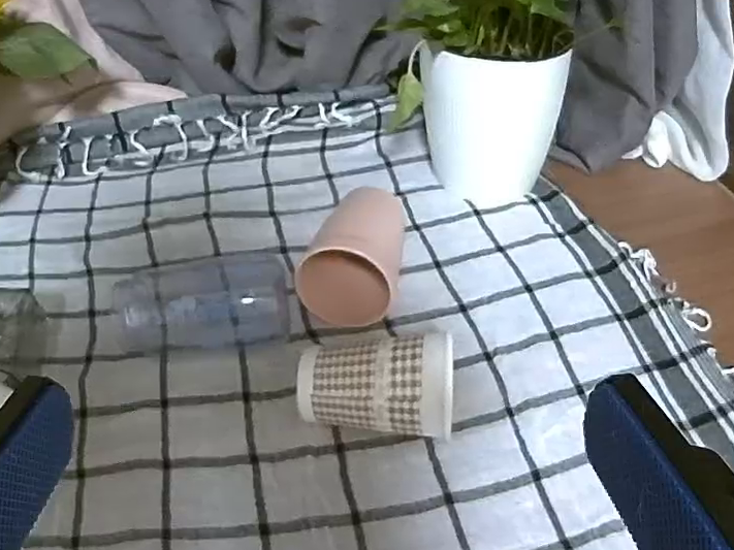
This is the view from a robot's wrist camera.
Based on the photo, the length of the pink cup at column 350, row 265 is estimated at 0.116 m.
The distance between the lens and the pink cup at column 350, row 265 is 0.478 m.
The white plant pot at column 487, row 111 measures 0.118 m across.
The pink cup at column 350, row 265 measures 0.064 m across.
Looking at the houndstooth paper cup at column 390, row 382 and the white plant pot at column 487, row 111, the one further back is the white plant pot.
